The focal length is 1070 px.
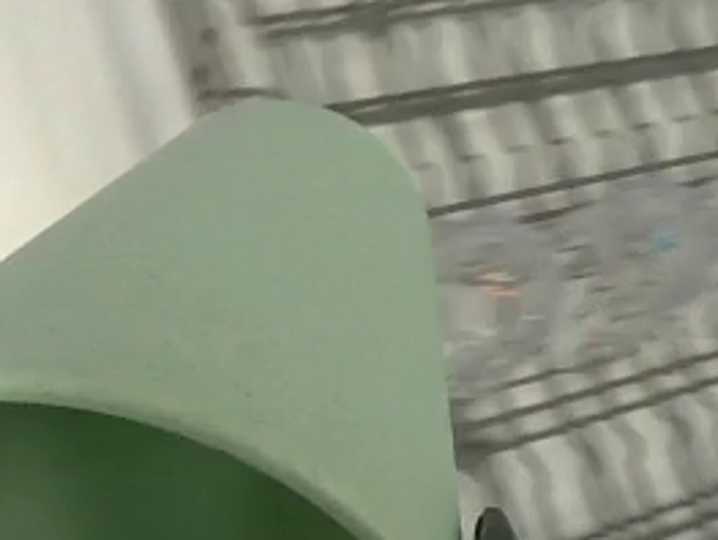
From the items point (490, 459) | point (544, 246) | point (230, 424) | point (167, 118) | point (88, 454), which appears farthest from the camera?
point (167, 118)

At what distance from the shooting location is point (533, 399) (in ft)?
1.80

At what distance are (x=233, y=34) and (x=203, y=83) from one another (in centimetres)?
4.1

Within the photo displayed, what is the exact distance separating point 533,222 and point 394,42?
126 mm

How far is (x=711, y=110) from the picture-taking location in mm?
649

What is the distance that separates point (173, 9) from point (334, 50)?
0.09 meters

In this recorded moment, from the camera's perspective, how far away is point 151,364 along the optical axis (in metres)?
0.11

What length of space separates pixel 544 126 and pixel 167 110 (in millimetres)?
208

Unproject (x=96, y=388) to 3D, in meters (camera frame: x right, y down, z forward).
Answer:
(-0.024, 0.011, 0.101)

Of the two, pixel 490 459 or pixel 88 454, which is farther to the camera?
pixel 490 459

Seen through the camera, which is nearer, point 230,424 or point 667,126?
point 230,424

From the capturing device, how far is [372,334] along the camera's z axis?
0.460 ft

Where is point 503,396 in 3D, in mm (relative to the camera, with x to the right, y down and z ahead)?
(75, 66, 545)

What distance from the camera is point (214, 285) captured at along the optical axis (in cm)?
13.0

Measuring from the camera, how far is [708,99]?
65.2cm

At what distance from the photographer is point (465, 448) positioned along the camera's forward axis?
1.729 feet

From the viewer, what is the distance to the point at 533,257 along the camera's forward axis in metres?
0.47

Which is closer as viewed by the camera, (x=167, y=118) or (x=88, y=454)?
(x=88, y=454)

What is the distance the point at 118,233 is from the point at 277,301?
2.6 cm

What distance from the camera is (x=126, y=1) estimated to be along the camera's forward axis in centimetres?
58.4

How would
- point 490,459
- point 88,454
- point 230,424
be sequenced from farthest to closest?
1. point 490,459
2. point 88,454
3. point 230,424

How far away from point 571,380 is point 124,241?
44.5 cm

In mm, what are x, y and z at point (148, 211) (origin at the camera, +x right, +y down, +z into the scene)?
(-29, -8, 153)
